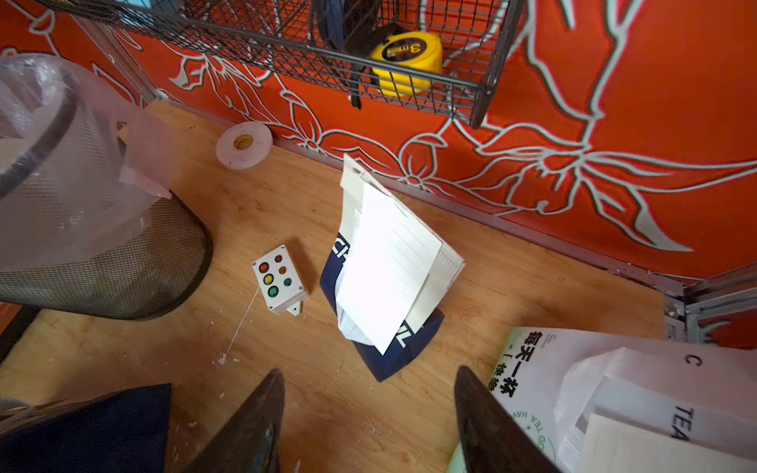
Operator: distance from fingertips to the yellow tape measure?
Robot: 0.213m
